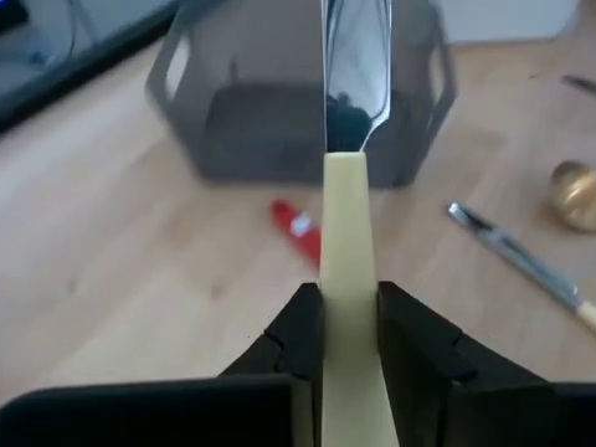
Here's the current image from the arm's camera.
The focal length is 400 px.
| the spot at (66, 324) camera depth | 253 mm |
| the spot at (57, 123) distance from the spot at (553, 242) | 409 mm |
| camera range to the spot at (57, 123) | 357 mm |
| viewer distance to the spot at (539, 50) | 393 mm |
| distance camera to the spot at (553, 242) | 272 mm |
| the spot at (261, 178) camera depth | 306 mm |
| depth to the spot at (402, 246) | 275 mm |
